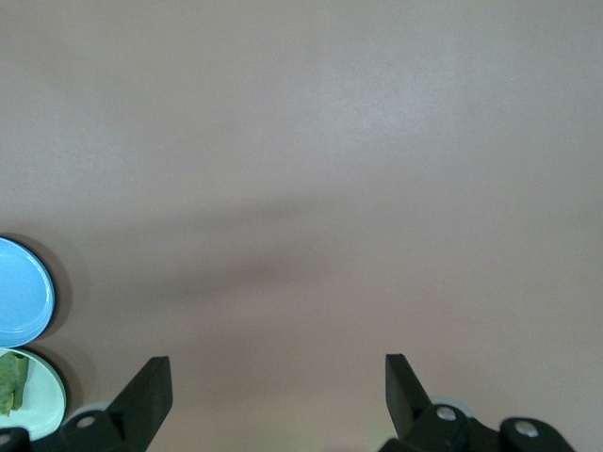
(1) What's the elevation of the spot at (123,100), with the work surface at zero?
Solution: It's 0.0 cm up.
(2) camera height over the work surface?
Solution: It's 56.9 cm up.
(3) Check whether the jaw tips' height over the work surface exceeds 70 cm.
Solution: No.
